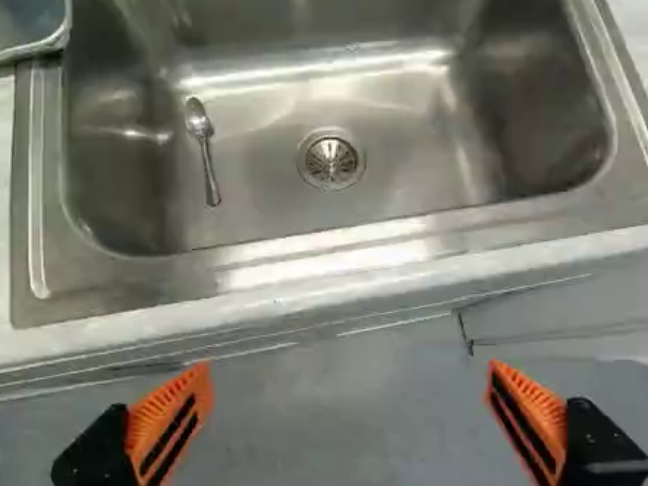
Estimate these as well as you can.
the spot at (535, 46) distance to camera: 45 cm
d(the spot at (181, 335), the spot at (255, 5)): 49 cm
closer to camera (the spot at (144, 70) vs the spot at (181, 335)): the spot at (181, 335)
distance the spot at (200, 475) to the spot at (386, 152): 102 cm
